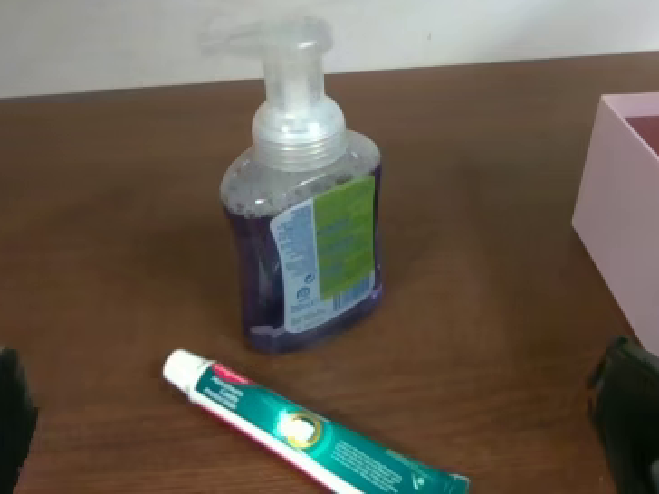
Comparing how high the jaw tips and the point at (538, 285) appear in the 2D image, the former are lower.
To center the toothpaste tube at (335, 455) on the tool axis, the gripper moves 0.8 cm to the right and 14.0 cm down.
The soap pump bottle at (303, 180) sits 16.3 cm from the gripper's fingertips.
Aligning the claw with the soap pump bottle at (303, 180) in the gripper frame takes 0.6 cm to the left and 4.5 cm down.
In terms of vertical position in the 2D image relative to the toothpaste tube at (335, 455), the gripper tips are further up.
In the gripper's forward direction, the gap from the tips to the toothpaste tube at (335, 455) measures 9.4 cm.
